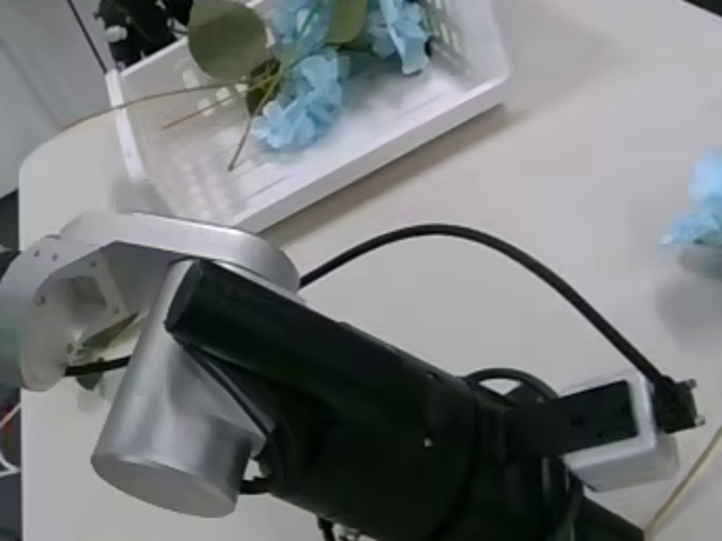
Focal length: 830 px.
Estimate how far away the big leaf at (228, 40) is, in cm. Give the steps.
True size: about 8.6 cm
Edges: (228, 3), (228, 81)
Size in pixels = 81 - 3 = 78 px
Depth = focal length * true size / size in pixels = 830 * 8.6 / 78 = 91.5 cm
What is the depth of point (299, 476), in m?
0.355
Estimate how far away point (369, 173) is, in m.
0.791
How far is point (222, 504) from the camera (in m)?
0.340
